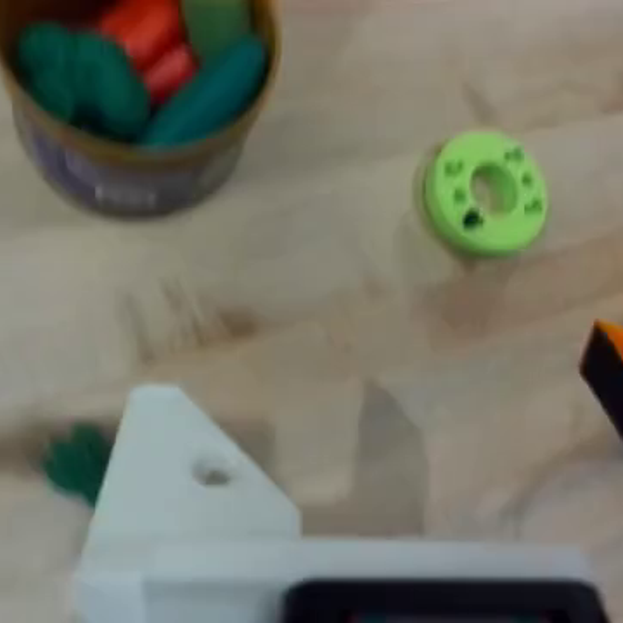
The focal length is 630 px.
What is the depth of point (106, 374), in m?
0.360
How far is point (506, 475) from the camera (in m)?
0.412
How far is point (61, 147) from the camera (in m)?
0.300
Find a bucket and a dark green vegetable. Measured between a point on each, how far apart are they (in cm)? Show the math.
Bucket: at (132, 87), depth ≈ 31.2 cm
Dark green vegetable: at (75, 462), depth ≈ 32.7 cm
Offset in the image plane ≈ 19.2 cm
Depth offset = 32.7 - 31.2 = 1.5 cm
Total distance = sqrt(offset in the image plane^2 + depth offset^2) = sqrt(19.2^2 + 1.5^2) = 19.3 cm
